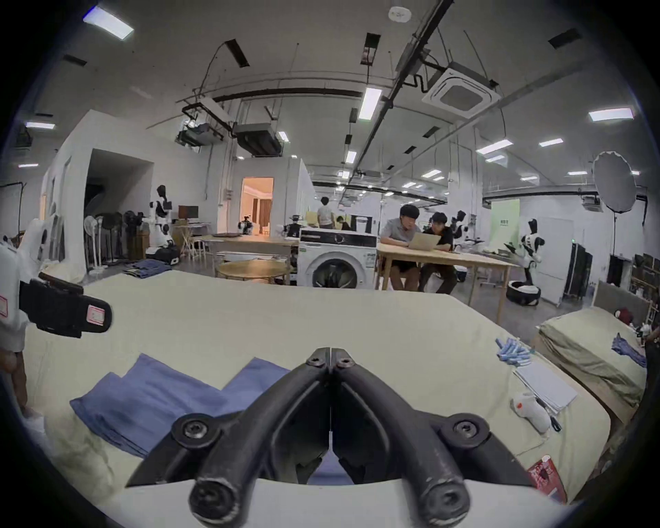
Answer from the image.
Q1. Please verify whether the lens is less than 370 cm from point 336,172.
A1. no

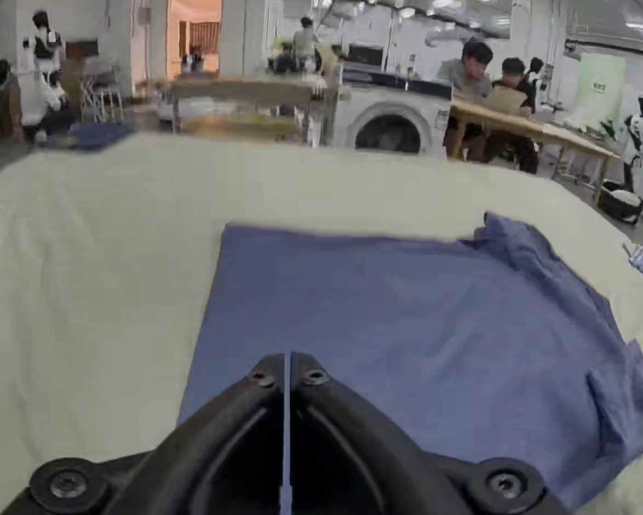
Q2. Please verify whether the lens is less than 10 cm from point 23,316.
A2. no

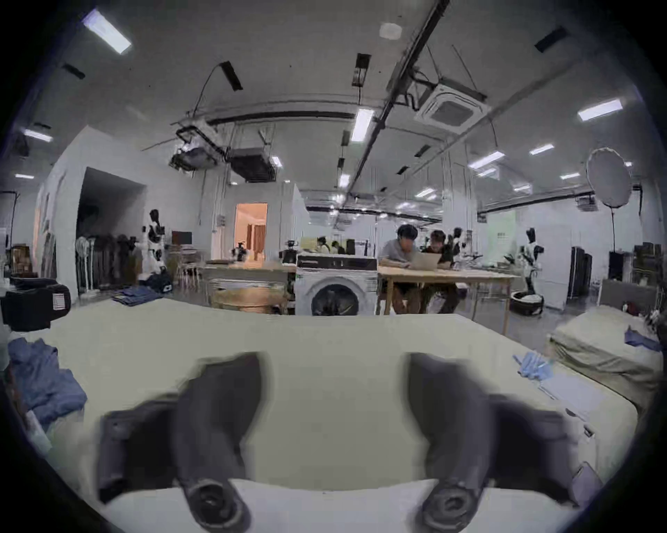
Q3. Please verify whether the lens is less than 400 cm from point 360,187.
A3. no

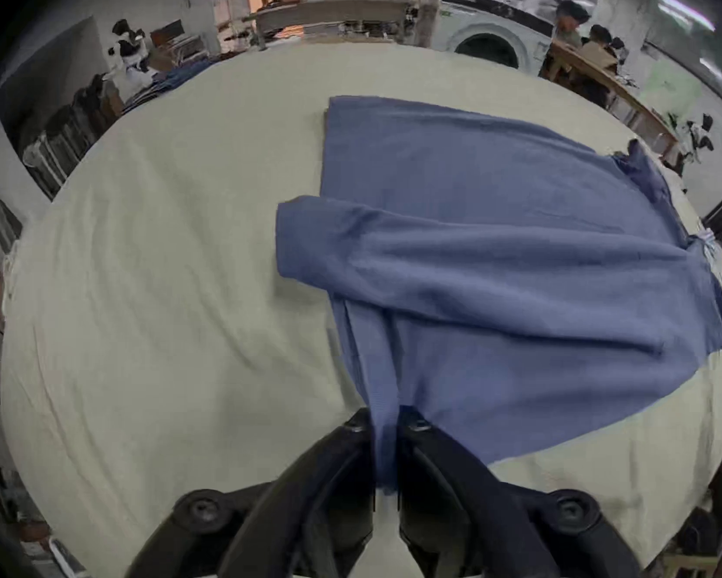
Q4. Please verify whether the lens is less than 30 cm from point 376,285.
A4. yes

